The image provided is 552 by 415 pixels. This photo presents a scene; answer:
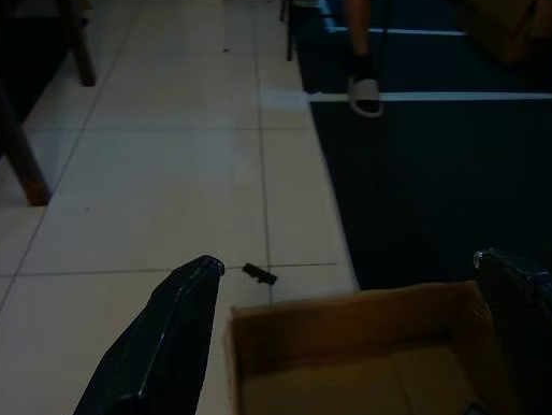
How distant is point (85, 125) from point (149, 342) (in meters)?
1.38

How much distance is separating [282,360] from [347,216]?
42.1 cm

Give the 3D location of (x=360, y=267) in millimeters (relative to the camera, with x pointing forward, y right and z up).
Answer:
(998, 194, -136)

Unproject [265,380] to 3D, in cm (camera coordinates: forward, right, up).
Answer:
(79.7, -1.7, -31.0)

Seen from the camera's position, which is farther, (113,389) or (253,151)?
(253,151)

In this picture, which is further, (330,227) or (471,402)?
(330,227)

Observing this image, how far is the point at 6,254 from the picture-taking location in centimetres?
99.1

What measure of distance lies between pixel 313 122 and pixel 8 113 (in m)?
0.81

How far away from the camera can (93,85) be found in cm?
147.5

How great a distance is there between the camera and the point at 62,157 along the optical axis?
1217 millimetres

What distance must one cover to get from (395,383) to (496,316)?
0.78 m

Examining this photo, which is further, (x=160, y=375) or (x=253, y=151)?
(x=253, y=151)

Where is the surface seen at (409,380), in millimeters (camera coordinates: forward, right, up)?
(802, 248, -319)

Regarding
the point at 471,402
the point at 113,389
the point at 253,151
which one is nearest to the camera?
the point at 113,389

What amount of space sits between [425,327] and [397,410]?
0.16 meters

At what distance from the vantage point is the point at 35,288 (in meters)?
0.93

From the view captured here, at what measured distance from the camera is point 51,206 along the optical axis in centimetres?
109.1

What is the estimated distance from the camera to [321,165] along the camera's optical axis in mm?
1242

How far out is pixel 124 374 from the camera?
2.79 inches

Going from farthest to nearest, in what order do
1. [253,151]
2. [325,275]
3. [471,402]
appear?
[253,151]
[325,275]
[471,402]

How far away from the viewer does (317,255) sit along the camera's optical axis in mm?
1018

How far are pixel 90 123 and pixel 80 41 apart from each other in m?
0.27

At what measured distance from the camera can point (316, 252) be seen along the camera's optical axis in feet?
3.36
